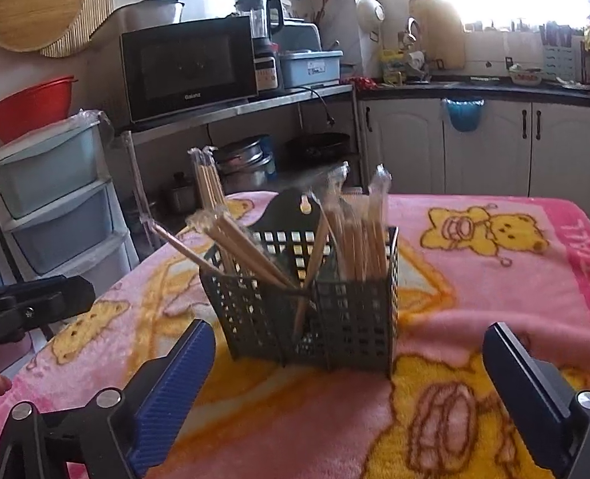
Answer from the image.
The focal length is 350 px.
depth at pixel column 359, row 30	171.9 cm
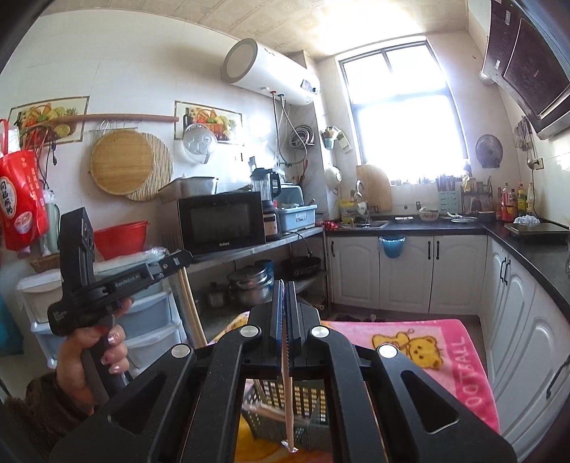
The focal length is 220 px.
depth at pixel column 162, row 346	76.3 cm
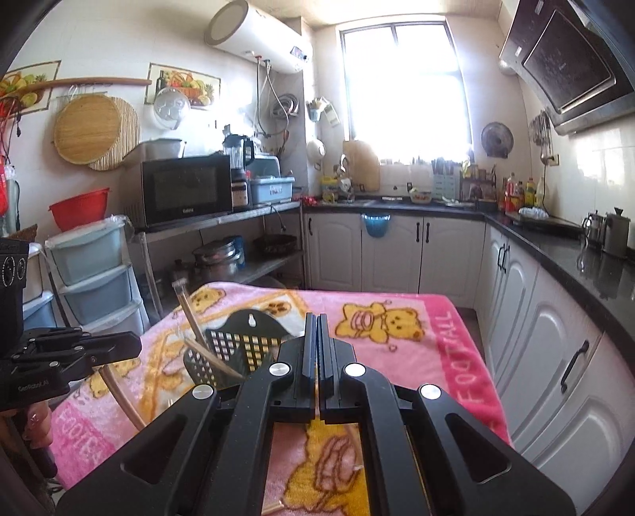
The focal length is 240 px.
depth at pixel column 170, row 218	83.1 cm
